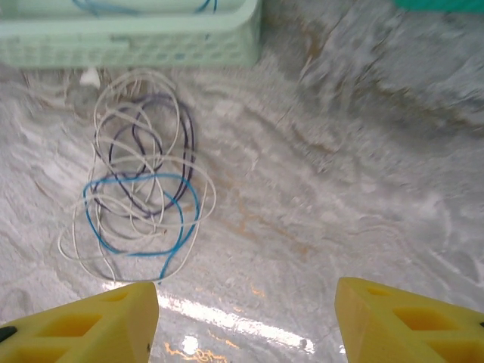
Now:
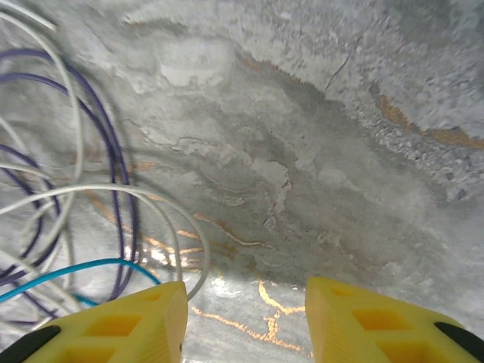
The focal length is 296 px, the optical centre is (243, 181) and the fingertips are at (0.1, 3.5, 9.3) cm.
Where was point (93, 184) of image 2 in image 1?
[176, 157]
